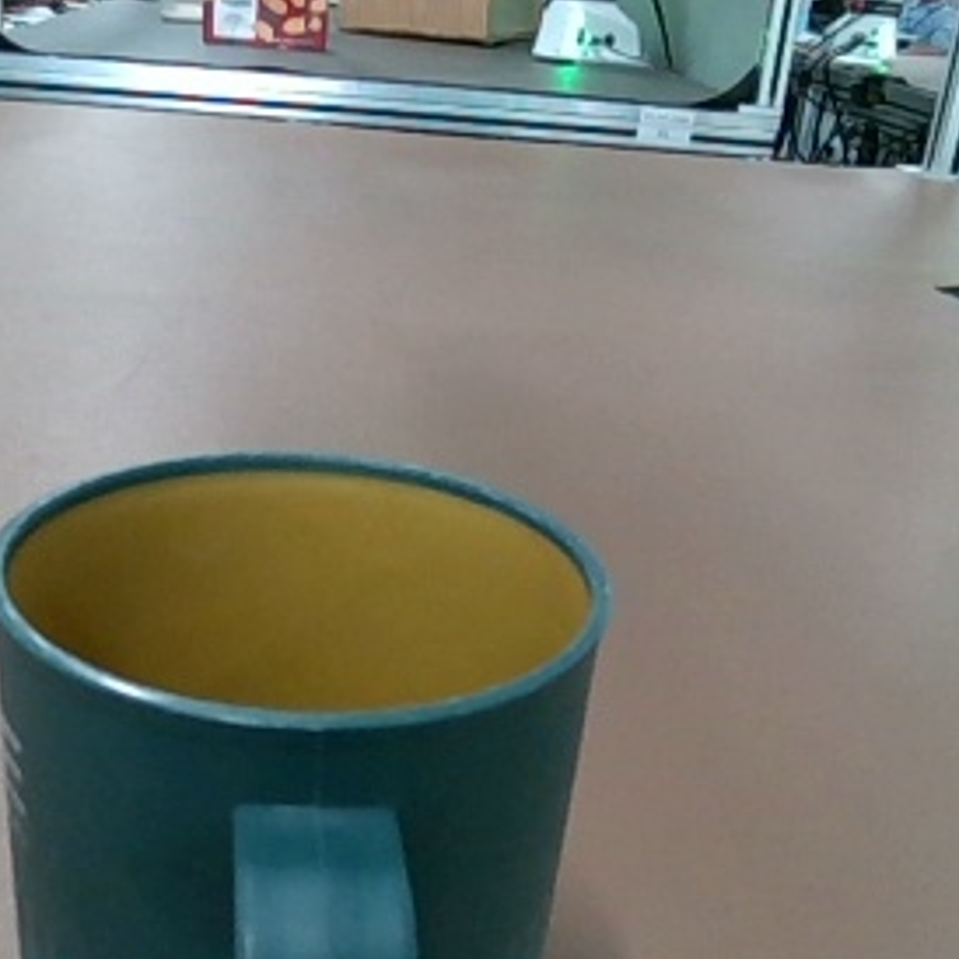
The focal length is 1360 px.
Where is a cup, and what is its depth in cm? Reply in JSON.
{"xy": [295, 673], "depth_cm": 21.7}
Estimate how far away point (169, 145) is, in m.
1.171
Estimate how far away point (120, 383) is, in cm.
55.2
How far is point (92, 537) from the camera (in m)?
0.192
